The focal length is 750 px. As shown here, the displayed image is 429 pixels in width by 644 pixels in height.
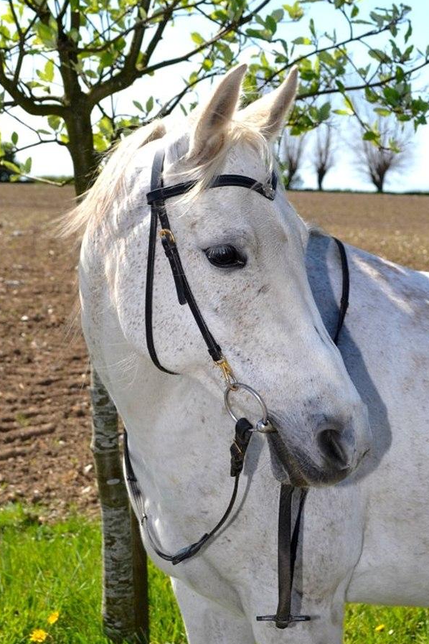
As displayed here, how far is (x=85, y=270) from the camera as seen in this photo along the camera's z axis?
230cm

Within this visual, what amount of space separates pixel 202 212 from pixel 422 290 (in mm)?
1072

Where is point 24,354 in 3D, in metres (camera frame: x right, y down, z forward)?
(-2.14, 0.36, 8.49)

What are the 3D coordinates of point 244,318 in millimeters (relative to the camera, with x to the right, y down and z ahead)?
(77, -9, 1889)

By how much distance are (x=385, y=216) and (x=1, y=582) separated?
26.5 meters

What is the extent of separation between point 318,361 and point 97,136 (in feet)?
7.55

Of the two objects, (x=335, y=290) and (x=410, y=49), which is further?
(x=410, y=49)

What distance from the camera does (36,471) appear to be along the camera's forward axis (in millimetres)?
5970

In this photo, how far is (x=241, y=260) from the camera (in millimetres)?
1887

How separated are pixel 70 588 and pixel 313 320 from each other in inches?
113

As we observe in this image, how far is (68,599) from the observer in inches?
161

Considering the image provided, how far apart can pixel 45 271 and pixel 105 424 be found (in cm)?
960

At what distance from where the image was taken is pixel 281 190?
6.82ft

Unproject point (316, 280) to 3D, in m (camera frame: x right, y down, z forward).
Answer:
(0.34, -0.14, 2.45)

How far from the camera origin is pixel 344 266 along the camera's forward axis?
2483 mm

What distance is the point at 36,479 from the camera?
5869mm

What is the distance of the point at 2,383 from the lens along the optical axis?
25.2 ft

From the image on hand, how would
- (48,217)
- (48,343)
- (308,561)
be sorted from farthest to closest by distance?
1. (48,217)
2. (48,343)
3. (308,561)

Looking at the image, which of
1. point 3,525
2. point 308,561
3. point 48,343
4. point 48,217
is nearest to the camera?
point 308,561

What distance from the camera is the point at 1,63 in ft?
10.3

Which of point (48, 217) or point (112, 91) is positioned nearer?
point (112, 91)

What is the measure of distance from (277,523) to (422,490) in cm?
49

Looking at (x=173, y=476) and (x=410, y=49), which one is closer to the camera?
(x=173, y=476)
